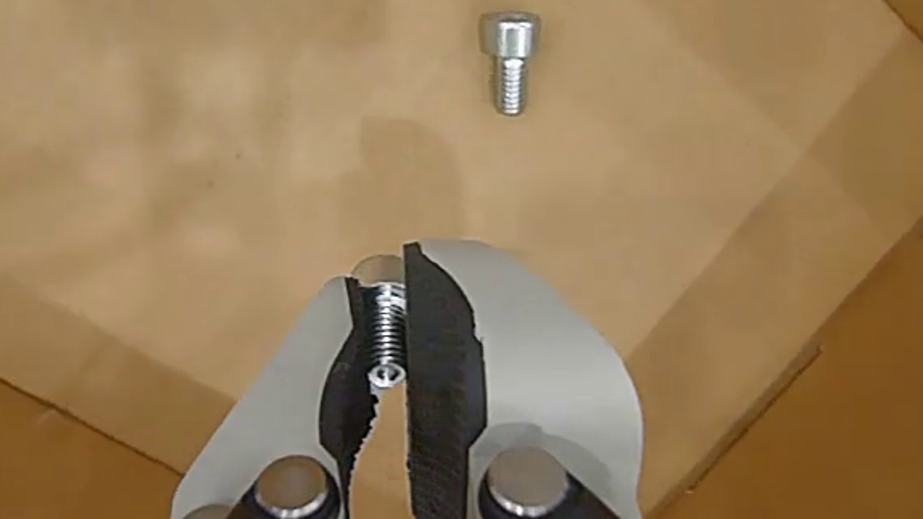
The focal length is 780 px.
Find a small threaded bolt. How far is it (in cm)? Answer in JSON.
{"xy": [509, 39], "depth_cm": 16.5}
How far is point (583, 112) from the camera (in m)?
0.184
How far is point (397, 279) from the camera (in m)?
0.129
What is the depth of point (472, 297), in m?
0.111
